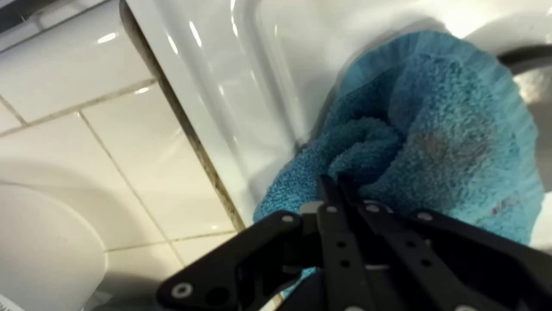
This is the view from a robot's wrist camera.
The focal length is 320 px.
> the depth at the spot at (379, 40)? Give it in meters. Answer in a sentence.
The distance between the lens and the spot at (379, 40) is 0.165 metres.
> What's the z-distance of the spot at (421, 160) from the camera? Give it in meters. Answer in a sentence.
The distance from the camera to the spot at (421, 160) is 0.130 metres.
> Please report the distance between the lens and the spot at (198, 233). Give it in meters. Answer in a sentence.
The spot at (198, 233) sits 0.229 metres from the camera.
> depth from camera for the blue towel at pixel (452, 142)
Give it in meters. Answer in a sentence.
The depth of the blue towel at pixel (452, 142) is 0.127 metres.
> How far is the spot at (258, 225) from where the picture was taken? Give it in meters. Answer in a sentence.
Looking through the camera, the spot at (258, 225) is about 0.115 metres away.
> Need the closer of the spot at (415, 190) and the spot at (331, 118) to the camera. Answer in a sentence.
Weighing the spot at (415, 190) against the spot at (331, 118) for camera distance, the nearer is the spot at (415, 190).
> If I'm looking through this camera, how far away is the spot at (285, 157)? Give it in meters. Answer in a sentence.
From the lens, the spot at (285, 157) is about 0.195 metres away.
